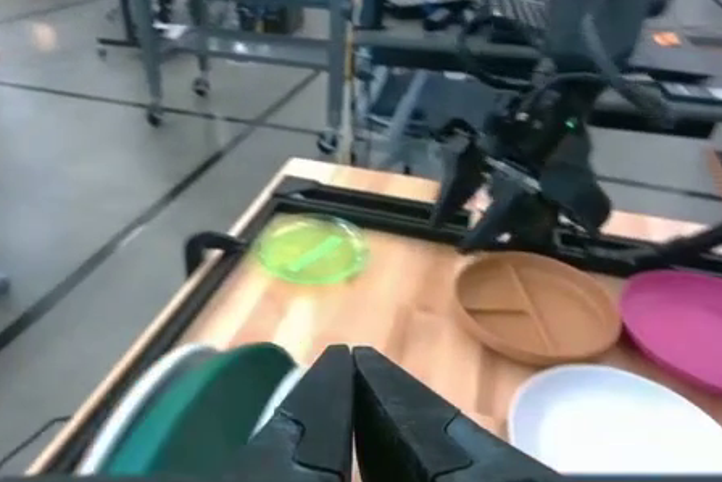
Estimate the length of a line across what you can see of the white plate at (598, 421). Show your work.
True size ≈ 17.7 cm
Edge pixels: (508, 419), (713, 419)
Size in the image = 713 − 508 = 205 px
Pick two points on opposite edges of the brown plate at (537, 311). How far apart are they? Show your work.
True size ≈ 17.9 cm
Edge pixels: (460, 309), (616, 309)
Size in the image = 616 − 460 = 156 px
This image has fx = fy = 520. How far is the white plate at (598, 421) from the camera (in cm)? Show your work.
Distance from the camera = focal length × true size ÷ size in the image = 520 × 17.7 ÷ 205 = 44.9 cm
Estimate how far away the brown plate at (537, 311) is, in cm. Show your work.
Distance from the camera = focal length × true size ÷ size in the image = 520 × 17.9 ÷ 156 = 59.7 cm
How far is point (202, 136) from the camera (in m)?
3.045
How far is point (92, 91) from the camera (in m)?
3.586
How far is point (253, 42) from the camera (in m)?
3.348
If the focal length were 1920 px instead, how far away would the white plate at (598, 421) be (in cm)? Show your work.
Distance from the camera = focal length × true size ÷ size in the image = 1920 × 17.7 ÷ 205 = 165.8 cm
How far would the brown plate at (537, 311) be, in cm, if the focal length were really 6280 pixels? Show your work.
Distance from the camera = focal length × true size ÷ size in the image = 6280 × 17.9 ÷ 156 = 720.6 cm
